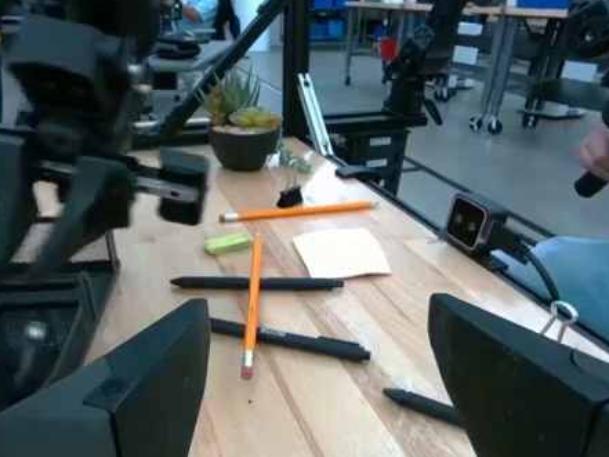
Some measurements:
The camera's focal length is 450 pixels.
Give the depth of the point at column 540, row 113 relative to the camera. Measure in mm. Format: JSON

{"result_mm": 4646}

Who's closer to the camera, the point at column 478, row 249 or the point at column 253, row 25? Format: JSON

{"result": "point at column 478, row 249"}

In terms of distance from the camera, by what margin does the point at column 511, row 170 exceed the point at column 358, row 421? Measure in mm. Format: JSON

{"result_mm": 3242}

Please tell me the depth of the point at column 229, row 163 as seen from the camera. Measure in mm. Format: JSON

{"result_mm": 617}

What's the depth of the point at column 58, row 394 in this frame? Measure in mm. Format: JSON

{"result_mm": 60}

